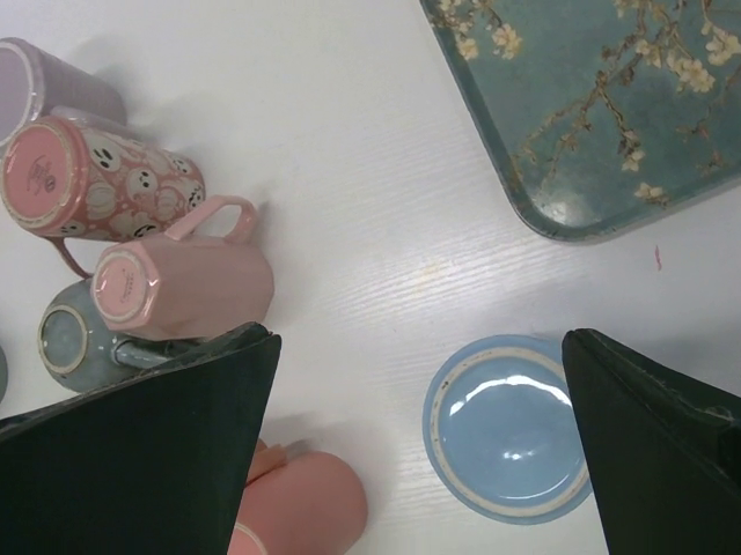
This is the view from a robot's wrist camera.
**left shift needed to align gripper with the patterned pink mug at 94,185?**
yes

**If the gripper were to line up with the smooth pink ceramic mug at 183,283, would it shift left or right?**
left

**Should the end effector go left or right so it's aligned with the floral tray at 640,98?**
right

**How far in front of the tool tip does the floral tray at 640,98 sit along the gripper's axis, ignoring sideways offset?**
roughly 21.7 centimeters

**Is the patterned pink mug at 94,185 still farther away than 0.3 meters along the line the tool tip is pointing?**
no

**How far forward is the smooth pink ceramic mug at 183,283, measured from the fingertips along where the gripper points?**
roughly 12.9 centimeters

